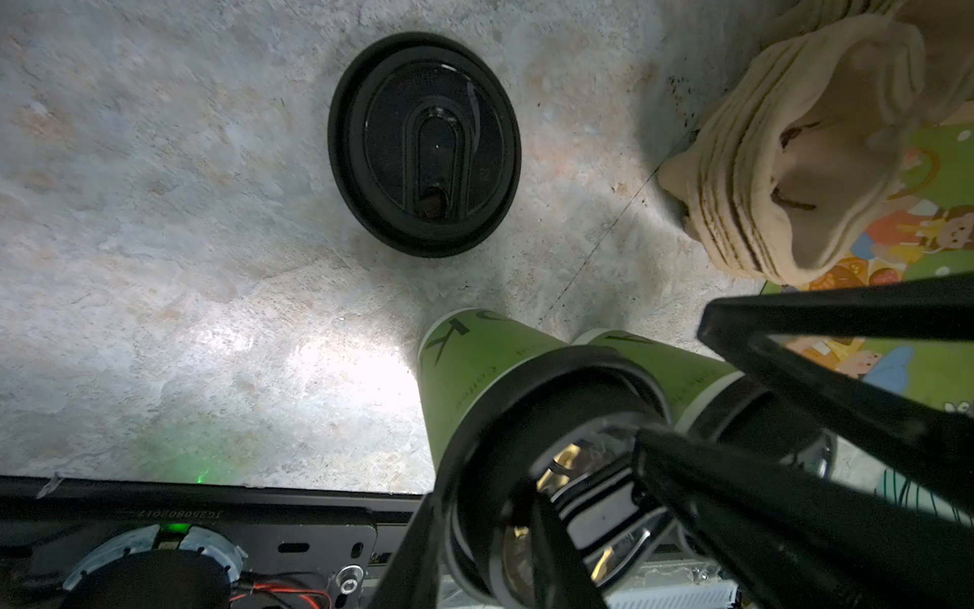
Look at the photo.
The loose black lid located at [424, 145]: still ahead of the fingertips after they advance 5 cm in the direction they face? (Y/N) Y
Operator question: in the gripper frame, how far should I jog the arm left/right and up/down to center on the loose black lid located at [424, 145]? The alignment correction needed for the loose black lid located at [424, 145] in the gripper's frame is 2.2 cm to the left and 8.2 cm up.
